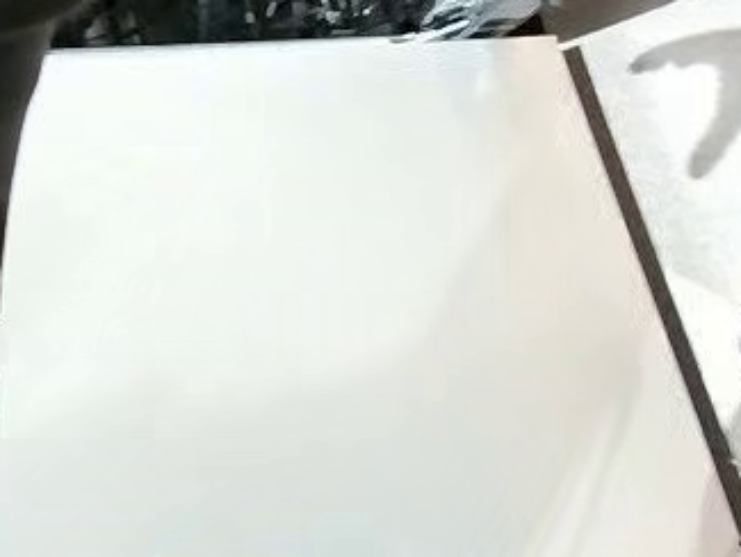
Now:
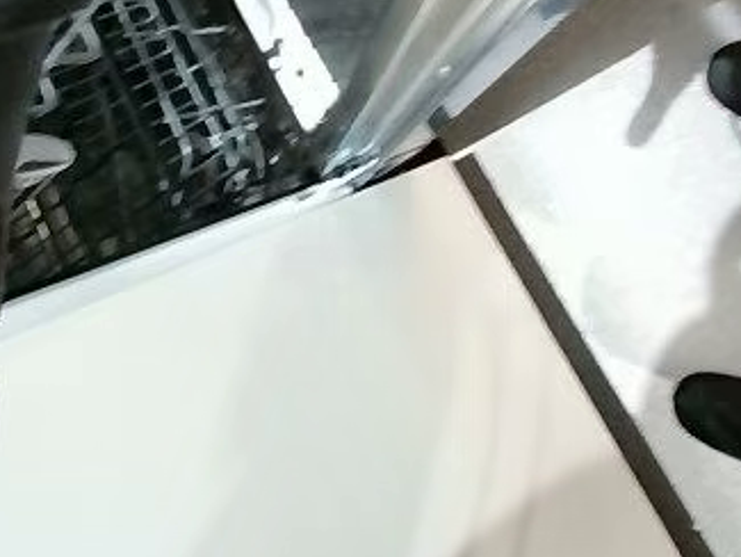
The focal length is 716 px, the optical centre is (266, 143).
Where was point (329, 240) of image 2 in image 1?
[418, 83]
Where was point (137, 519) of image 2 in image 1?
[187, 281]
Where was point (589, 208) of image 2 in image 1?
[696, 120]
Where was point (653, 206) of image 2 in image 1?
out of view
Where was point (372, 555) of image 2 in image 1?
[413, 383]
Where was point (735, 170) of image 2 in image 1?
out of view
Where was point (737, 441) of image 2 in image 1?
out of view
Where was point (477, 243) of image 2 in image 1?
[569, 129]
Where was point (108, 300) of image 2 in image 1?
[186, 73]
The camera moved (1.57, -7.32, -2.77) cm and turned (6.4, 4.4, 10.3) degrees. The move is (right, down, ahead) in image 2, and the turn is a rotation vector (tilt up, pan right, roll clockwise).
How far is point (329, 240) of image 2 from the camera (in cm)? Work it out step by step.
Same point in image 1: (418, 83)
Lens distortion: small
With the camera's turn undone = (418, 83) rotated by (-6.4, -4.4, -10.3) degrees = (355, 142)
Disparity in y = 142 − 240 = -98 px
Pixels from centre = 142 − 143 = -1 px
Depth = (focal length × move down − pixels from centre × move ahead) ÷ disparity = (716 × (-7.32) − (-1) × (-2.77)) ÷ (-98) = (-5241.12 − 2.77) ÷ (-98) = -5243.89 ÷ (-98) = 53.5 cm
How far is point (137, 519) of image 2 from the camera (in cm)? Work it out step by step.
Same point in image 1: (187, 281)
Lens distortion: small
With the camera's turn undone = (187, 281) rotated by (-6.4, -4.4, -10.3) degrees = (162, 385)
Disparity in y = 385 − 519 = -134 px
Pixels from centre = 385 − 143 = 242 px
Depth = (focal length × move down − pixels from centre × move ahead) ÷ disparity = (716 × (-7.32) − 242 × (-2.77)) ÷ (-134) = (-5241.12 − (-670.34)) ÷ (-134) = -4570.78 ÷ (-134) = 34.1 cm
